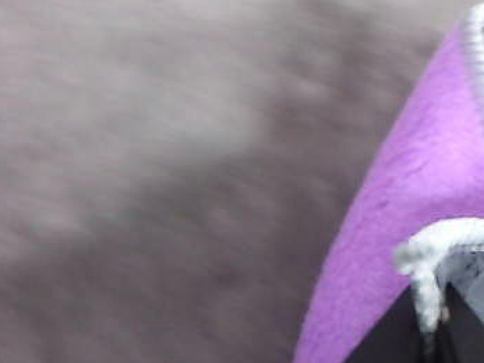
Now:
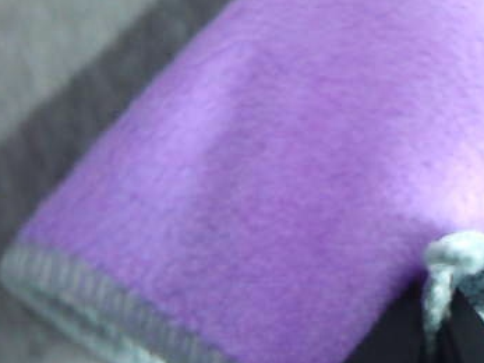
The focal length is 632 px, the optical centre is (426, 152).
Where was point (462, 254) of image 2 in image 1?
moved
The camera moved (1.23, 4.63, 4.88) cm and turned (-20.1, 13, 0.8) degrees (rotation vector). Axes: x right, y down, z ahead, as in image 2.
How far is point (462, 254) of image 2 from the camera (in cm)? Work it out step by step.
In image 1: it moved, so can't triangulate
Depth by eye ≈ 11.0 cm
